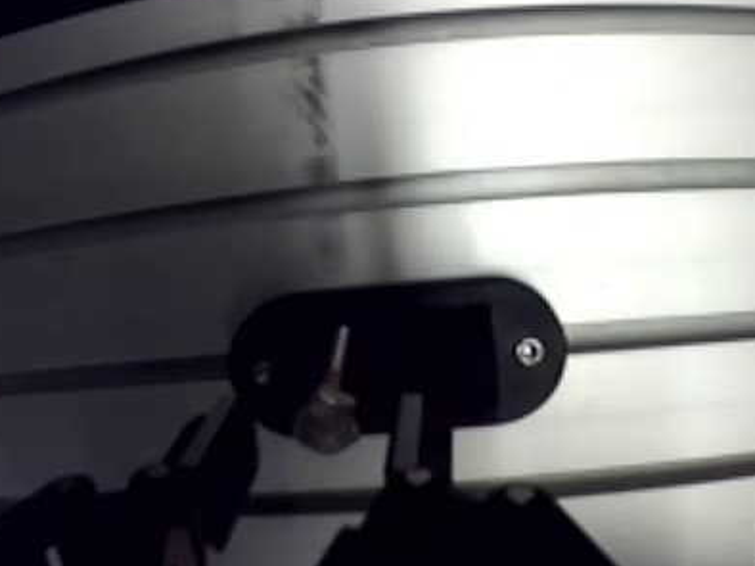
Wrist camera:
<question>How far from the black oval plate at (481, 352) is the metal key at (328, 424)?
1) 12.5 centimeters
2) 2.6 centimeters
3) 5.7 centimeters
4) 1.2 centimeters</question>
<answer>3) 5.7 centimeters</answer>
